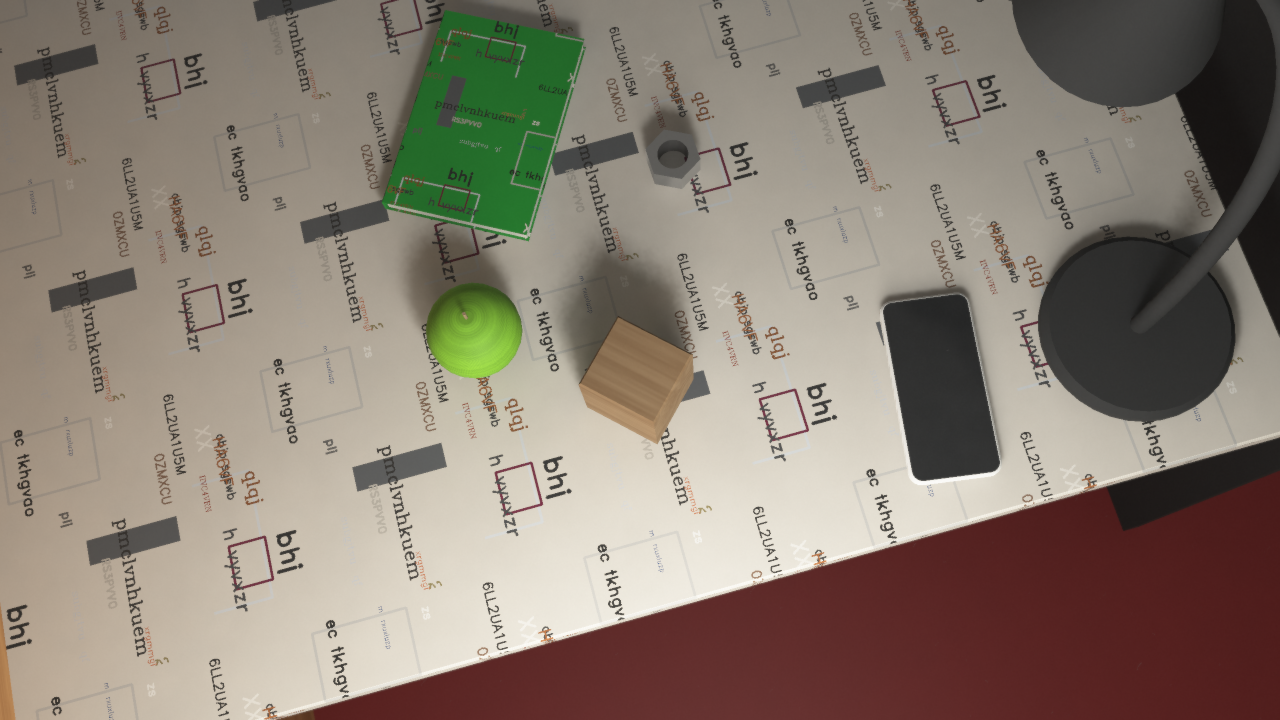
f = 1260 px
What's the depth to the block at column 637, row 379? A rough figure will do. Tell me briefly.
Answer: Its depth is about 89 cm.
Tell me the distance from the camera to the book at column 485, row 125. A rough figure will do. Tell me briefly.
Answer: The depth is 101 cm.
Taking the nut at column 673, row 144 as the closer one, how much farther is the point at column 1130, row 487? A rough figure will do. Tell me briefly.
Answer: It's 57 cm farther away.
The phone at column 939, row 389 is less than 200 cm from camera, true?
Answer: Yes
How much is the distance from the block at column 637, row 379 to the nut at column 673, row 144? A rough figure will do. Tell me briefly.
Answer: About 22 cm, straight-line.
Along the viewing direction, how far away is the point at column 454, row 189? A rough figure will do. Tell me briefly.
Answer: That's 99 cm.
